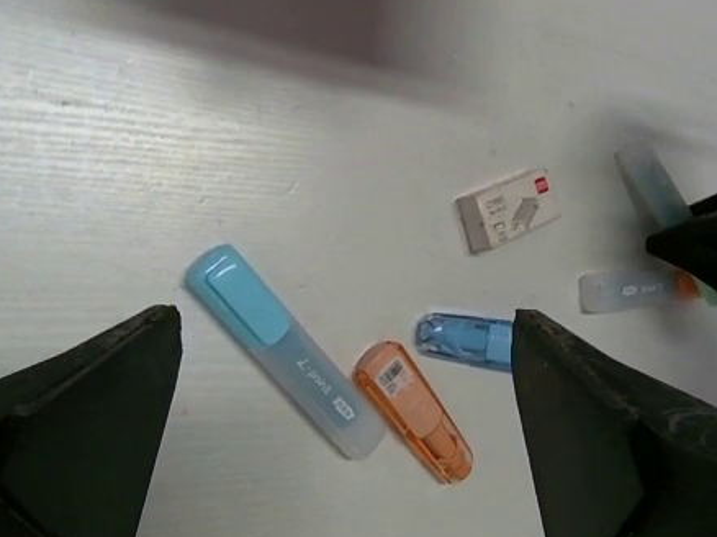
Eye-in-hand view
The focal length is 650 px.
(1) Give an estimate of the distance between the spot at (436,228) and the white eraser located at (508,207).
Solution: A string stretched from the spot at (436,228) to the white eraser located at (508,207) would measure 4.0 centimetres.
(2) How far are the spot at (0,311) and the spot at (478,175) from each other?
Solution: The real-world distance between the spot at (0,311) and the spot at (478,175) is approximately 23.6 centimetres.
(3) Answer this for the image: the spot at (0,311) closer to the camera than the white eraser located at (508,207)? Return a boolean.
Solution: true
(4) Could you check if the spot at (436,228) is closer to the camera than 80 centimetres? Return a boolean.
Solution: true
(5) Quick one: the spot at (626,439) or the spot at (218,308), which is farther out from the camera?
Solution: Measured from the camera, the farther of the spot at (218,308) and the spot at (626,439) is the spot at (218,308).
